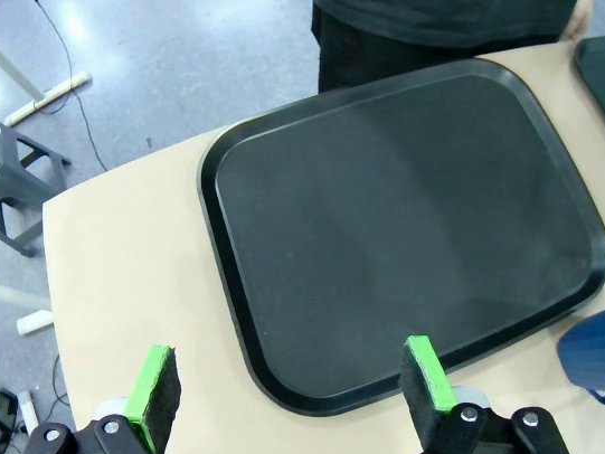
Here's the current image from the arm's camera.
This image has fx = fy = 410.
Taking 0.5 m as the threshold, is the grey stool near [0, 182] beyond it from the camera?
Yes.
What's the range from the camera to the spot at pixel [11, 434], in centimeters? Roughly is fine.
Approx. 109 cm.
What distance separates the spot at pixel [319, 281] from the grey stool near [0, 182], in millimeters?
Approx. 1164 mm.
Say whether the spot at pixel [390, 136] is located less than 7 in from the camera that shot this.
No.
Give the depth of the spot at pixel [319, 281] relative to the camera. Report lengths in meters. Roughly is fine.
Approx. 0.32 m.
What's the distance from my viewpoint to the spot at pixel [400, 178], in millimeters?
Approx. 348 mm.
